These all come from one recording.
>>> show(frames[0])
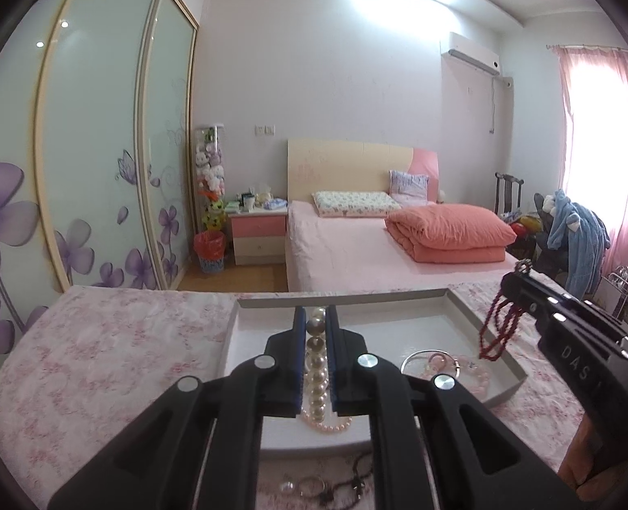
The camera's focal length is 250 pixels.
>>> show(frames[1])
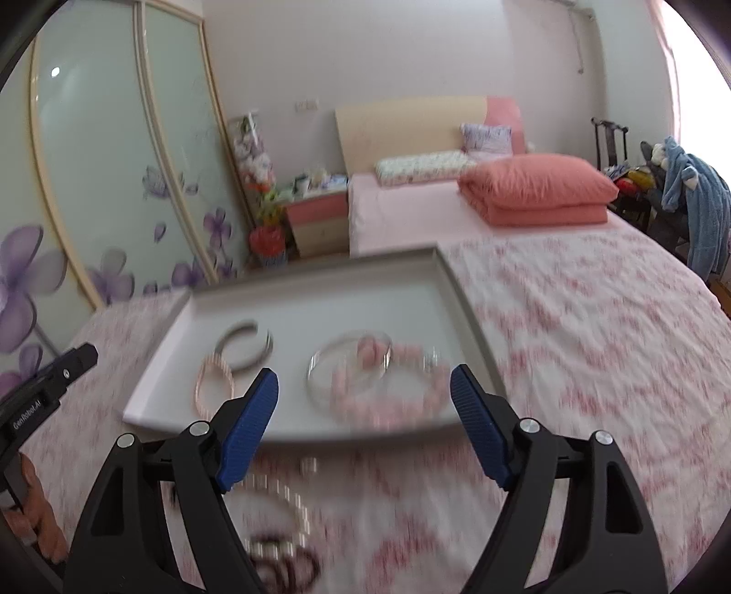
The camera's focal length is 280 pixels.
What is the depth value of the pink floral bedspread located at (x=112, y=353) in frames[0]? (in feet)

Approximately 0.8 feet.

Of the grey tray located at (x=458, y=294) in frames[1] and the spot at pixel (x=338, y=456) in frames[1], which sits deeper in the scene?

It's the grey tray located at (x=458, y=294) in frames[1].

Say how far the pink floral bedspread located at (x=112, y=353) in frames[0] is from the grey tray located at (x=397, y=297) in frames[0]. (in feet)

Roughly 1.4 feet.

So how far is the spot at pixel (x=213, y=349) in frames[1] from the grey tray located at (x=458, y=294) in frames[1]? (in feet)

Around 0.9 feet.

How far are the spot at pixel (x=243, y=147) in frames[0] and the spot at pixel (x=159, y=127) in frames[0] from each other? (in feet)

2.7 feet

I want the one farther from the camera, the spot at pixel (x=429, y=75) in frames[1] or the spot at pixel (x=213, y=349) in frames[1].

Farther: the spot at pixel (x=429, y=75) in frames[1]

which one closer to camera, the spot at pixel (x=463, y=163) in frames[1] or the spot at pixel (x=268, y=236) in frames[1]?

The nearer one is the spot at pixel (x=463, y=163) in frames[1].

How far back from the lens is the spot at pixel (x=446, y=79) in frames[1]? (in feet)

About 5.4 feet.

